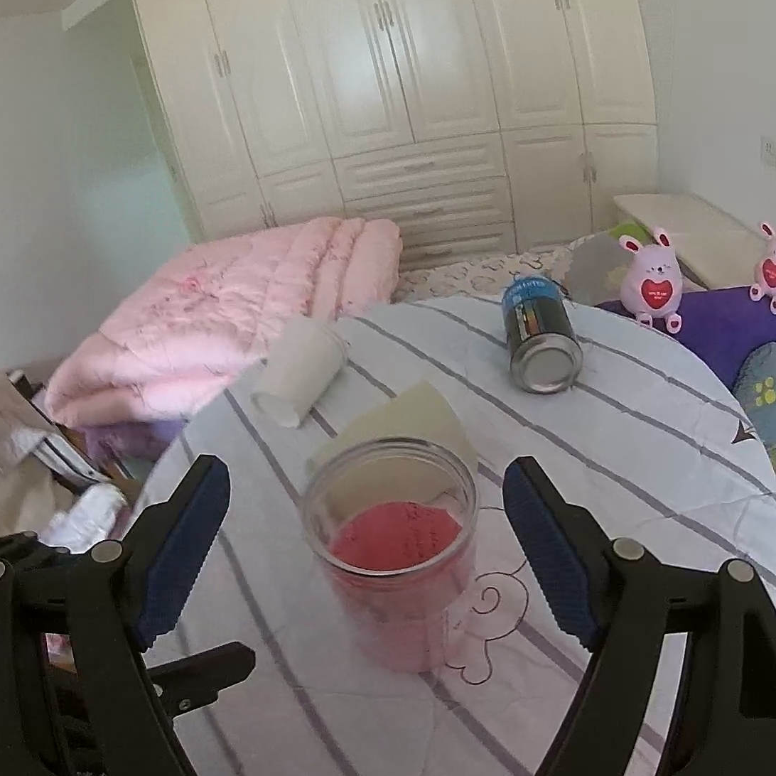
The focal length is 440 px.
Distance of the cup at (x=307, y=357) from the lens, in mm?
About 408mm from the camera.

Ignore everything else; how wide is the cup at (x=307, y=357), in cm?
roughly 6.4cm

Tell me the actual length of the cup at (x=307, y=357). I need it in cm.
My estimate is 10.5cm.

